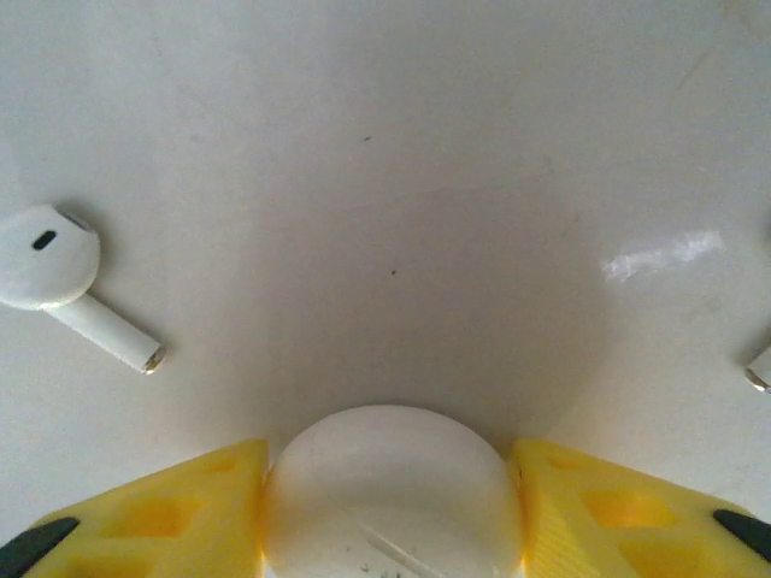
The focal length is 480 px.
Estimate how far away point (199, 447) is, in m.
0.099
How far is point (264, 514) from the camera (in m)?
0.082
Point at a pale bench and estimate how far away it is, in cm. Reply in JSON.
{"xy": [422, 145], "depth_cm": 6.8}
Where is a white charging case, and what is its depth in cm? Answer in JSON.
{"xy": [392, 483], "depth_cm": 7.5}
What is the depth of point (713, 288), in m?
0.075
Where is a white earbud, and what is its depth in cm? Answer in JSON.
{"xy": [60, 271], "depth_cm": 7.3}
